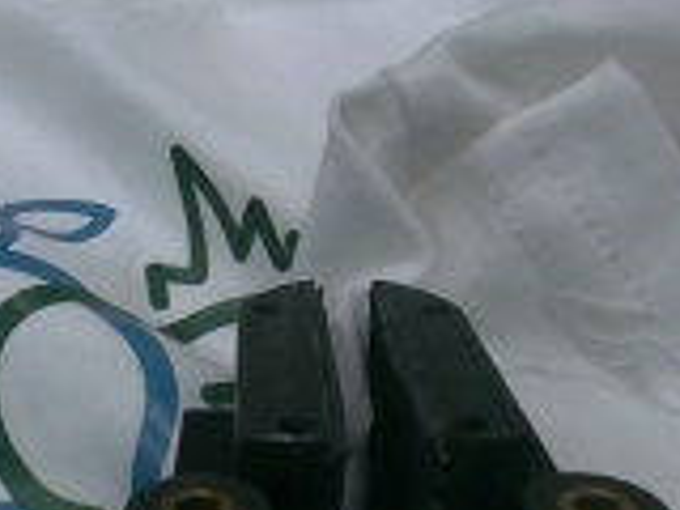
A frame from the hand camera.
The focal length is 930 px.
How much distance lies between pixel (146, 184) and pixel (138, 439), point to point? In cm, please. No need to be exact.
4 cm

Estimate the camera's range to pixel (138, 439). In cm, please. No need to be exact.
10 cm

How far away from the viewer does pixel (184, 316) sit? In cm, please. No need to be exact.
11 cm

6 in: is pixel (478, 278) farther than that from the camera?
no

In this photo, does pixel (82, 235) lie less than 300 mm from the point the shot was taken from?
yes

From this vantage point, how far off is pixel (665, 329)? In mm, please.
102 mm

